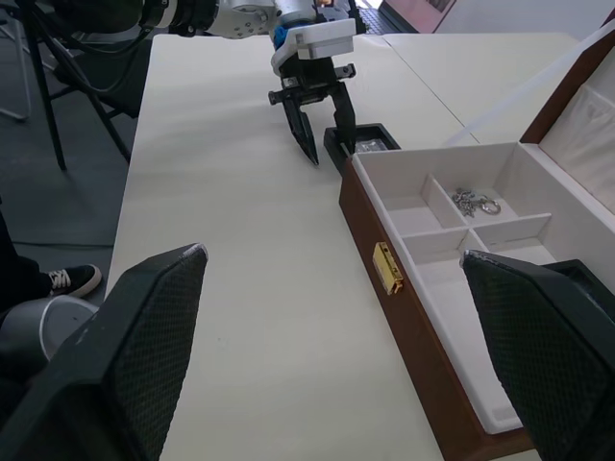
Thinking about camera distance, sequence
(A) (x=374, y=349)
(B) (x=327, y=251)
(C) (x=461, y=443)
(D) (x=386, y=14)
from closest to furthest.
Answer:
(C) (x=461, y=443)
(A) (x=374, y=349)
(B) (x=327, y=251)
(D) (x=386, y=14)

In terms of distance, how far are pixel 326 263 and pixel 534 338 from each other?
23.4cm

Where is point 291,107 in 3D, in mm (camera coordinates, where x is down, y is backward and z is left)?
(-127, -390, 16)

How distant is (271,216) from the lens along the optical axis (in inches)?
13.31

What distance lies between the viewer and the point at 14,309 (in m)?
0.367

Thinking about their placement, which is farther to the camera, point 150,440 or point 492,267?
point 492,267

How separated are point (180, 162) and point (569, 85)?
36.7 centimetres

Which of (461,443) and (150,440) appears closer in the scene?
(150,440)

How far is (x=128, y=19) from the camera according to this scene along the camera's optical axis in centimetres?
31.5

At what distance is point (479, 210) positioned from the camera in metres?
0.357

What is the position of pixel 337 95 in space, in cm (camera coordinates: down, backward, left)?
(-14.2, -39.8, -3.3)

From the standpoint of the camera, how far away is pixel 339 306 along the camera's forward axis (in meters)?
0.277

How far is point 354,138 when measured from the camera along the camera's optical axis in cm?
40.1

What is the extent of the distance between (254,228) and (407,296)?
0.485 feet

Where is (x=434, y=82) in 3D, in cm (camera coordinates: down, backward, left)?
(-22.7, -57.5, -19.8)

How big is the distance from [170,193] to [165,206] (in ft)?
0.060

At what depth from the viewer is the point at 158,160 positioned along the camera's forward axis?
38.3cm

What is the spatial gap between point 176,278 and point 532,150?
0.367 m

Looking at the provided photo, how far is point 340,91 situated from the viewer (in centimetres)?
39.5

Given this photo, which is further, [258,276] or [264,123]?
[264,123]

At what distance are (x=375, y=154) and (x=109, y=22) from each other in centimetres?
24.9

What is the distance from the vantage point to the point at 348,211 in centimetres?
33.0

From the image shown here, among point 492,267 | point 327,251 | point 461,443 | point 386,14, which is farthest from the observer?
point 386,14
